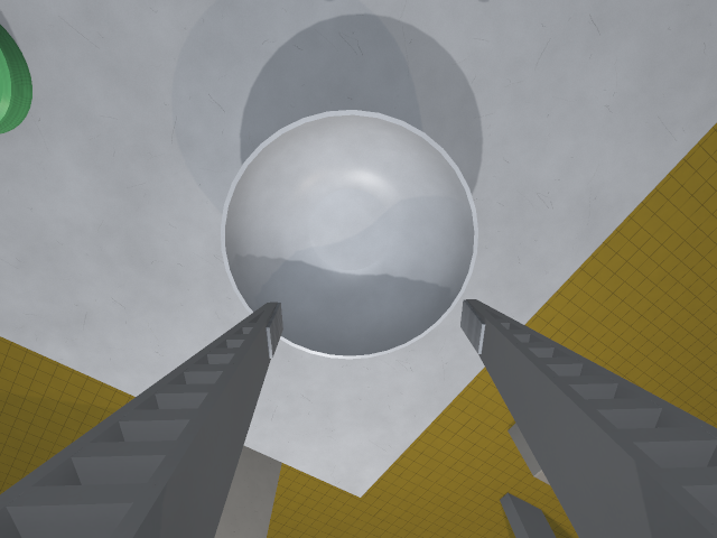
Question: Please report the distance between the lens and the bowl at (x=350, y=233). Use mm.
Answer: about 294 millimeters

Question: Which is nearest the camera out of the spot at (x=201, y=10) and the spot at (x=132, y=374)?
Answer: the spot at (x=201, y=10)

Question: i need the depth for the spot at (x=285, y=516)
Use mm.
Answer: about 1611 millimeters

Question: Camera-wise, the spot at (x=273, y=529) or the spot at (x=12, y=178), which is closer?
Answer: the spot at (x=12, y=178)

